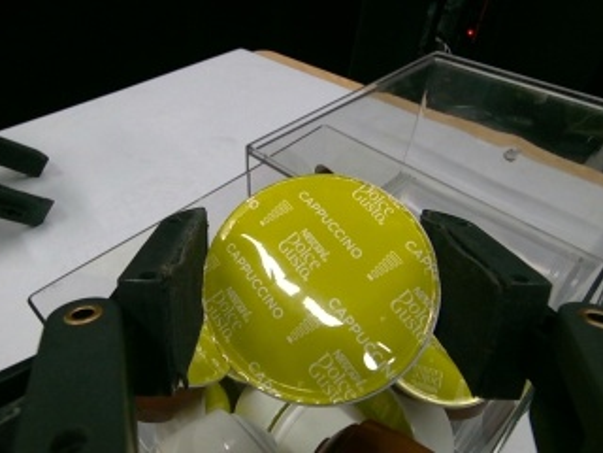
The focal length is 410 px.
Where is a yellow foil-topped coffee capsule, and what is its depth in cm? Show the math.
Pixel: (321, 282)
Opposite edges: (204, 288), (438, 288)
Span in pixels = 438 − 204 = 234 px
Physical span ≈ 4.9 cm
Distance from the camera = focal length × physical span / span in pixels = 410 × 4.9 / 234 = 8.6 cm
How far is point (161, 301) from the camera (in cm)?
6.8
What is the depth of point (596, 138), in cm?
24.9
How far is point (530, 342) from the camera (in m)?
0.070
